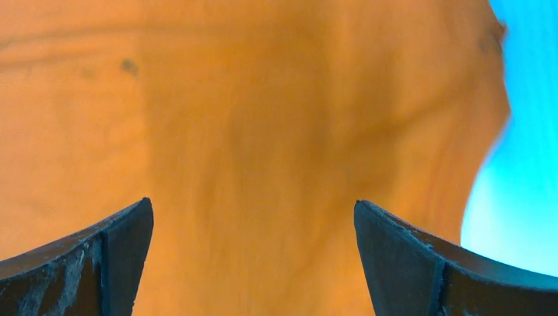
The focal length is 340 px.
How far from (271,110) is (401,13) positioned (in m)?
0.089

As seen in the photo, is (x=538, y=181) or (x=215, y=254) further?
(x=215, y=254)

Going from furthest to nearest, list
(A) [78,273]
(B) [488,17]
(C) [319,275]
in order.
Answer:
(C) [319,275], (B) [488,17], (A) [78,273]

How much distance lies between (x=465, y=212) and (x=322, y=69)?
0.372ft

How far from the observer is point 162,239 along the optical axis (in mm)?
234

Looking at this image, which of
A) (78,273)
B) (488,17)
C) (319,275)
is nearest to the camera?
(78,273)

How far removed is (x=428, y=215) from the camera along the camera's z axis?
0.195 meters

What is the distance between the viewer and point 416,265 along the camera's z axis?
0.307 feet

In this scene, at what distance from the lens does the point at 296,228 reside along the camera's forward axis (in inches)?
8.36

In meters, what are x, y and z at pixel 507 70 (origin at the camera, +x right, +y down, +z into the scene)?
(0.118, -0.045, 0.179)

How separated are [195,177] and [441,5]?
175 mm

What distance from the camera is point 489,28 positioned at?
0.179 metres

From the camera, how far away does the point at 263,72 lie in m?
0.206

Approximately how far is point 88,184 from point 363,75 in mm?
207

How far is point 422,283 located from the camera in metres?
0.090

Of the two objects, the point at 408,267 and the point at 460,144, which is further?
the point at 460,144

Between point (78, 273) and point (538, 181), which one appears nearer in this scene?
point (78, 273)

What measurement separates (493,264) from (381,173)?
115 mm

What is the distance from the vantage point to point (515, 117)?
181 millimetres

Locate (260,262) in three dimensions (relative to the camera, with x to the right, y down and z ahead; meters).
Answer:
(-0.013, 0.069, 0.220)

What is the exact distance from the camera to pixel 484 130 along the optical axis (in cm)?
18.5

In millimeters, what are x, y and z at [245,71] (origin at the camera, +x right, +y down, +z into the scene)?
(-21, -53, 208)

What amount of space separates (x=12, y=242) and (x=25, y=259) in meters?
0.250
